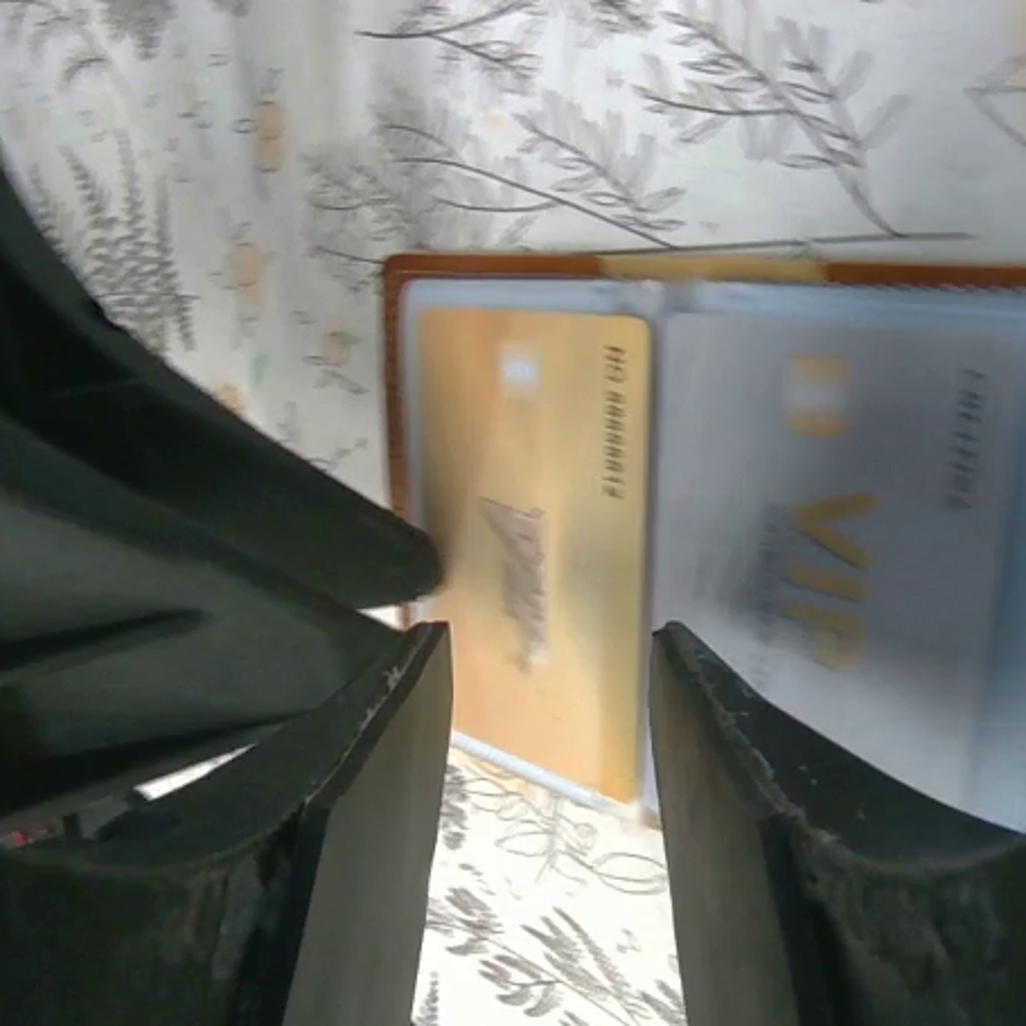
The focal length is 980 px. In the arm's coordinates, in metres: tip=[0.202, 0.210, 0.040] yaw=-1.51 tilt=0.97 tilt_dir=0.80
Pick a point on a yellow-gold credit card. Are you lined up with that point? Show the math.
Yellow-gold credit card: pixel (526, 391)
Spot straight below the gripper: (641, 608)
Gap right in the image ≈ -0.024 m
Gap up in the image ≈ 0.036 m
Image right, in the arm's axes = (cos(yaw), sin(yaw)) = (cos(-1.51), sin(-1.51)) = (0.061, -0.998)
Image up, in the arm's axes = (-sin(yaw), cos(yaw)) = (0.998, 0.061)
Move = gap right × image right + gap up × image up = -0.024 × (0.061, -0.998) + 0.036 × (0.998, 0.061) = (0.034, 0.026) m
New position = tip + move = (0.202, 0.210) + (0.034, 0.026) = (0.236, 0.236) m
Distance to move = √(0.034² + 0.026²) = 0.043 m
Lined up (within 0.02 m)? 0.043 ≥ 0.02, so no
